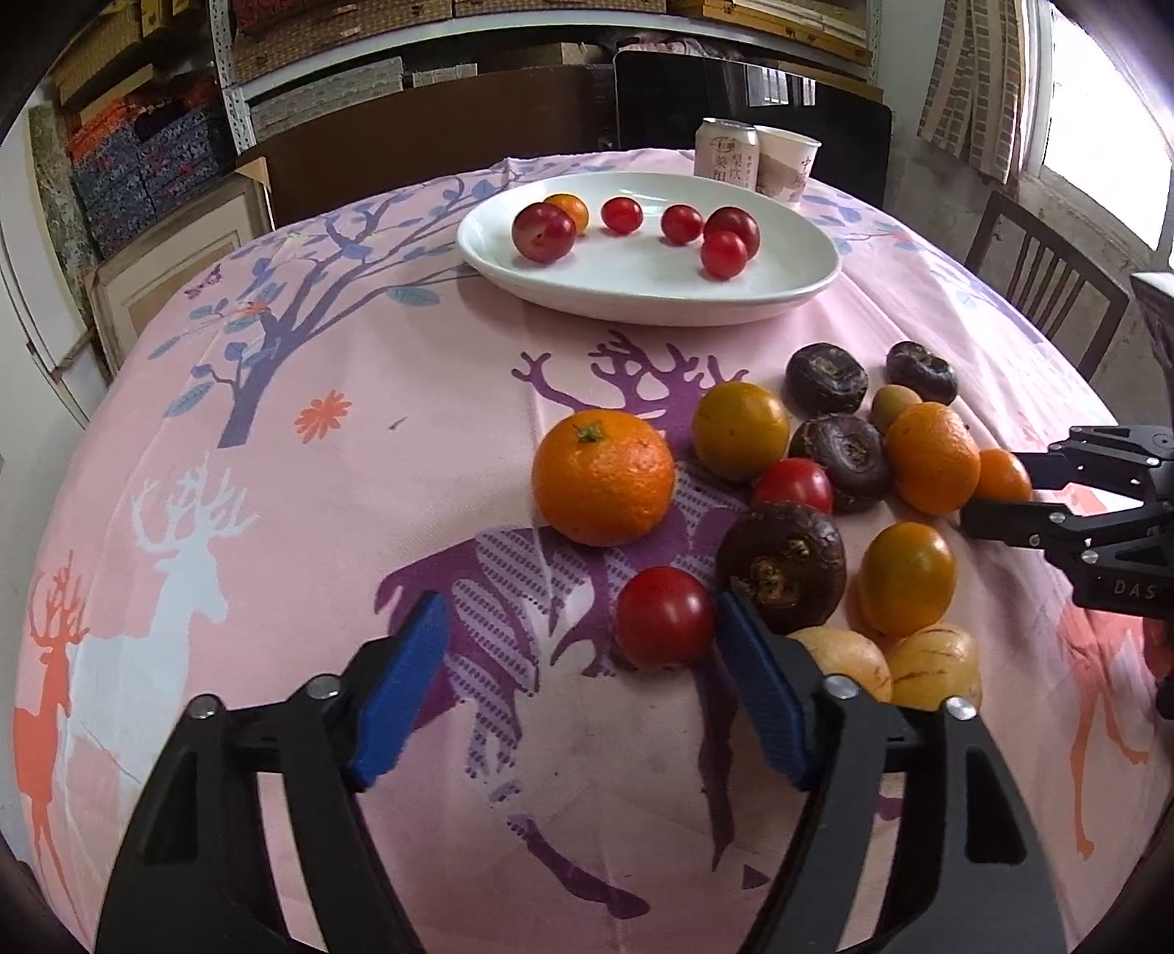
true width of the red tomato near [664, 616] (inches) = 1.1
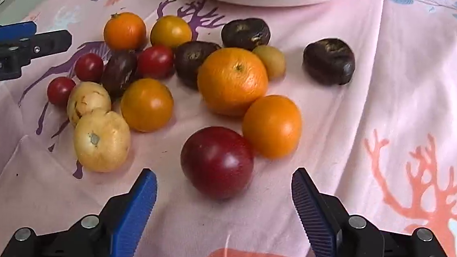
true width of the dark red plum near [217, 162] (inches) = 1.6
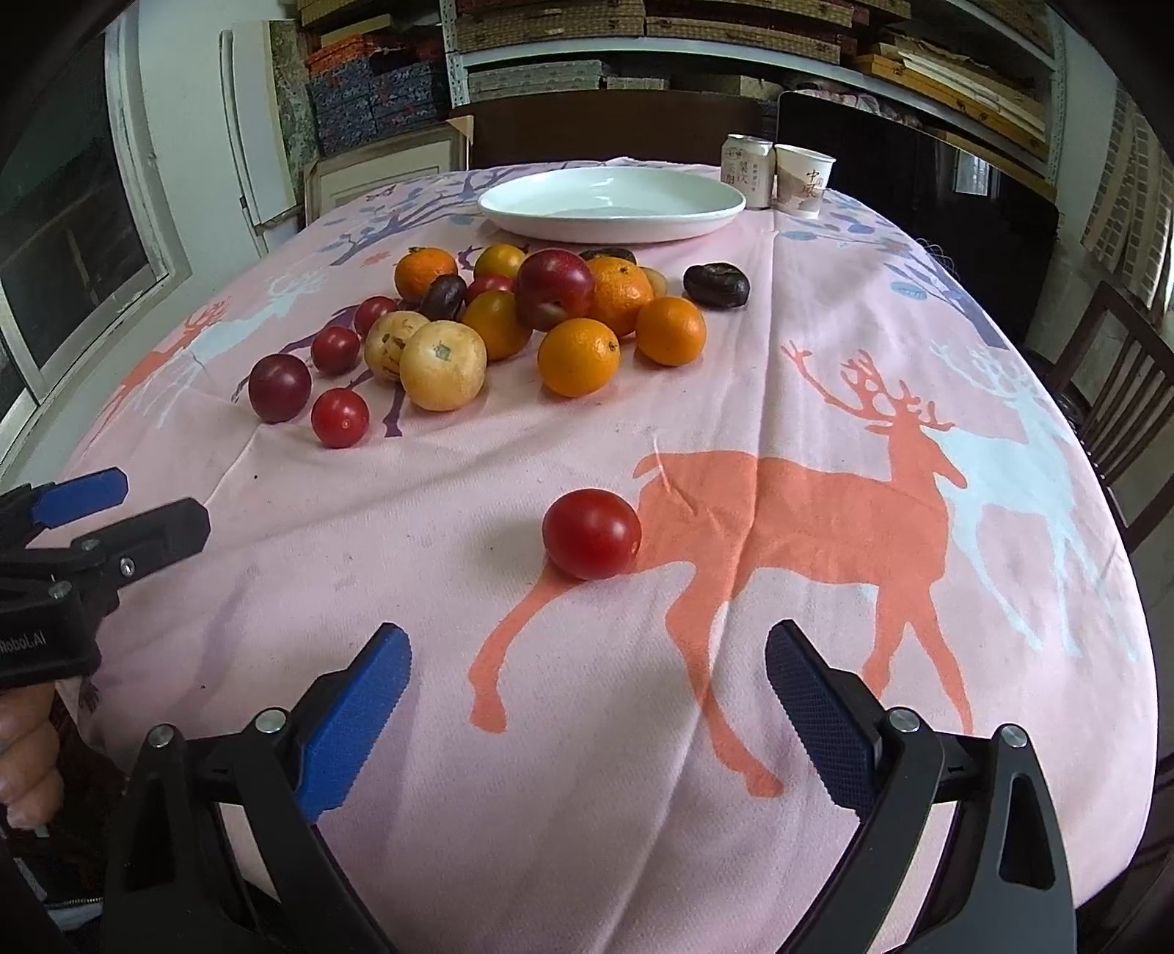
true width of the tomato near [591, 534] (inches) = 1.2
